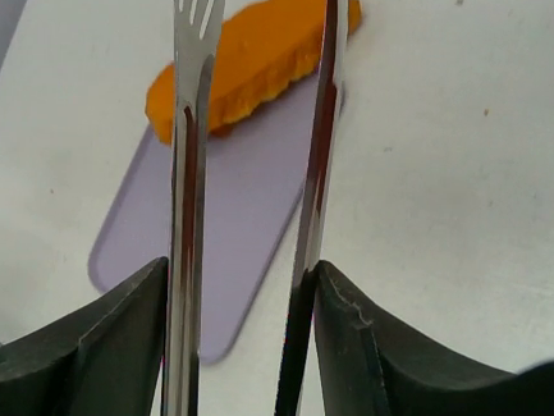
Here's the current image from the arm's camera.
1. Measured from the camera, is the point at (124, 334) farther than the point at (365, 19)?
no
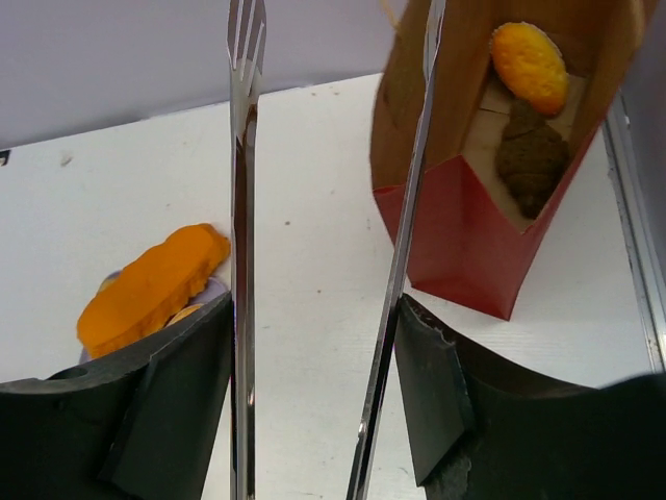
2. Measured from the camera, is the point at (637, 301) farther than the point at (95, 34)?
no
